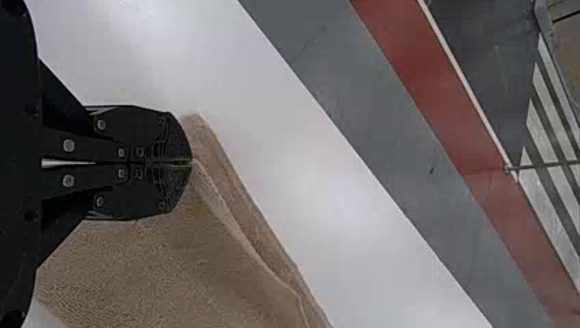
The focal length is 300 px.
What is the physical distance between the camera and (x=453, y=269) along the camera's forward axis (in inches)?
80.66

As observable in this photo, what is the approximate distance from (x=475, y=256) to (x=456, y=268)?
33.9cm

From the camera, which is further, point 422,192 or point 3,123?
point 422,192

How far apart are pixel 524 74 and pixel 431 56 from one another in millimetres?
2572

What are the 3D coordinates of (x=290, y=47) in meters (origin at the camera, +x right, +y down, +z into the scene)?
(0.003, -0.573, 1.463)

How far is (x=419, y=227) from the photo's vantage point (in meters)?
1.881

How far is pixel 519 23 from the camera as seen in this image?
415.2 centimetres

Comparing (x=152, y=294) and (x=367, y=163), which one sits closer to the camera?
(x=152, y=294)

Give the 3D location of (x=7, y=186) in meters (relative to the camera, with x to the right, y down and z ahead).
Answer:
(-0.087, 0.007, 0.090)

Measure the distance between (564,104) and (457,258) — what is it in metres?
4.953

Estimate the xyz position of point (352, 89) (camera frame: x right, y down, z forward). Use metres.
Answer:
(0.356, -0.420, 1.696)

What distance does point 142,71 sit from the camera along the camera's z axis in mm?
269

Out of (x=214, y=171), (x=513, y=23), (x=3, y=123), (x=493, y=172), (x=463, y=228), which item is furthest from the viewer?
(x=513, y=23)

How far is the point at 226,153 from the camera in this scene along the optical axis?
0.306 metres

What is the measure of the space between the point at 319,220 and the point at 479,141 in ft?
9.431

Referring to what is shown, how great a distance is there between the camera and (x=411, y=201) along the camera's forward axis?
1872mm

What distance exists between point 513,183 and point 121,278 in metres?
3.734

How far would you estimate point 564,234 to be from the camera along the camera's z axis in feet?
12.586

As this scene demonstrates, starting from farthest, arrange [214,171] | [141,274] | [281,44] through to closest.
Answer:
1. [281,44]
2. [214,171]
3. [141,274]

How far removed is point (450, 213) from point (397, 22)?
4.749 feet

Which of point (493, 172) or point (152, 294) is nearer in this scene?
point (152, 294)

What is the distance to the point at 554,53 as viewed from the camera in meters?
5.178

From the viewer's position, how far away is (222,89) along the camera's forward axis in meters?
0.315
